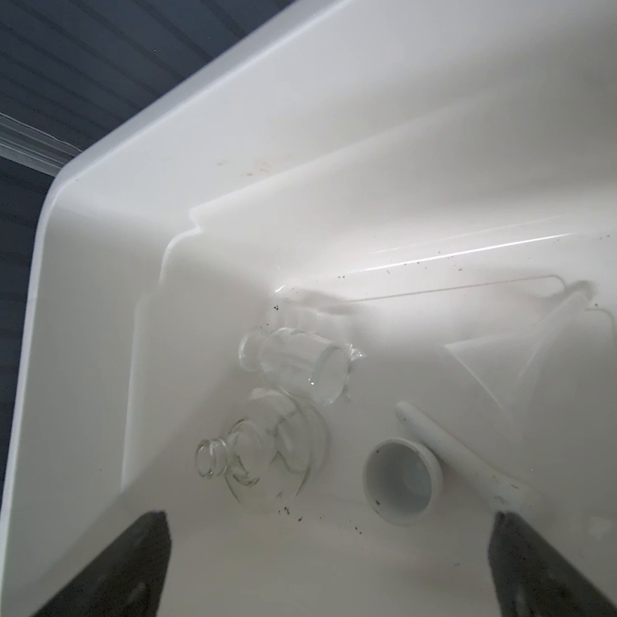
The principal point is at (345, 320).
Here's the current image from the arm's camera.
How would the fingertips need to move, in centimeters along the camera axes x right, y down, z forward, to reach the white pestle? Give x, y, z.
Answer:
(10.4, 4.4, 11.9)
